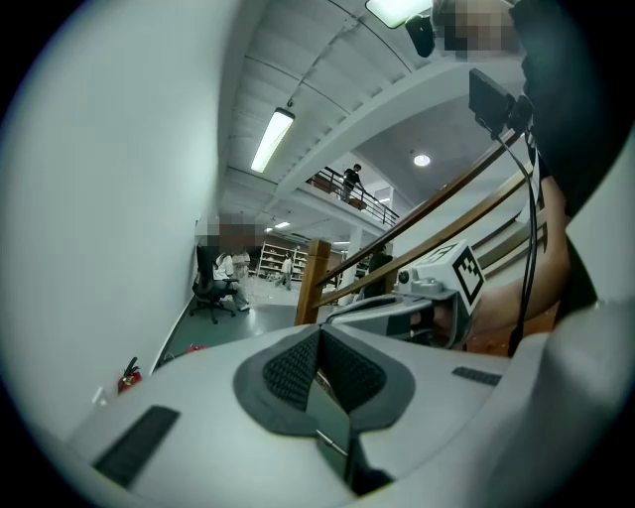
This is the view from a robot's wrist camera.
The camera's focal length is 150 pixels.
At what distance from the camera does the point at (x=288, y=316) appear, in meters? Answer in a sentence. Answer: The distance from the camera to the point at (x=288, y=316) comes out to 2.78 m.
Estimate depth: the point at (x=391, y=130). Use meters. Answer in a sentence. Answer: The estimated depth of the point at (x=391, y=130) from the camera is 3.10 m.
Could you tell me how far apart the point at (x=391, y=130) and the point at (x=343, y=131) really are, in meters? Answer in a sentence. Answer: The real-world distance between the point at (x=391, y=130) and the point at (x=343, y=131) is approximately 3.24 m.
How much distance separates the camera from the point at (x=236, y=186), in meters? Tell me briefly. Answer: The point at (x=236, y=186) sits 3.31 m from the camera.
